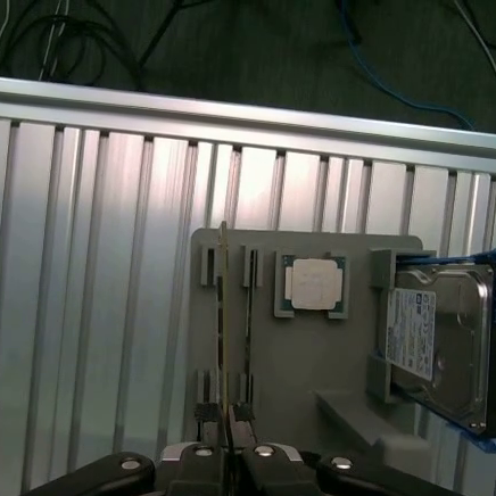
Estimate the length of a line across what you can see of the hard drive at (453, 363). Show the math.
Physical size ≈ 9.9 cm
Edge pixels: (453, 265), (453, 421)
Size in pixels = 421 - 265 = 156 px
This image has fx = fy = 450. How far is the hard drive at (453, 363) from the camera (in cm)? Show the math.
Depth = focal length * physical size / size in pixels = 450 * 9.9 / 156 = 28.6 cm
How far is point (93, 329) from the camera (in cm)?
40.1
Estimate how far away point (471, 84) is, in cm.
119.8
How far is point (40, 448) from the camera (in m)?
0.40
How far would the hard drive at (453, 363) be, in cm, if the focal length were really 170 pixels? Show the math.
Depth = focal length * physical size / size in pixels = 170 * 9.9 / 156 = 10.8 cm
